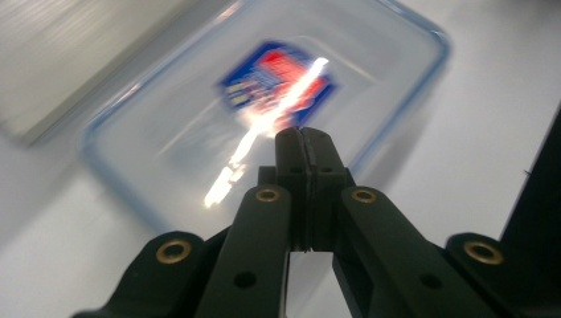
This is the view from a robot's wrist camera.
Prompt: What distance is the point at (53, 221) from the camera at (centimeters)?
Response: 19.3 centimeters.

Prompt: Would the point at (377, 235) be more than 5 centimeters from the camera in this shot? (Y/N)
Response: Y.

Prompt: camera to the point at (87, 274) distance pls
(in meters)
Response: 0.180 meters.

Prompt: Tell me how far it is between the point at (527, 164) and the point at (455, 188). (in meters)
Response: 0.061 meters.

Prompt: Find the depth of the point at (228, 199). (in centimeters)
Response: 19.8 centimeters.

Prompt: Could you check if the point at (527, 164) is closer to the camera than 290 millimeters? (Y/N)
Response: Y.

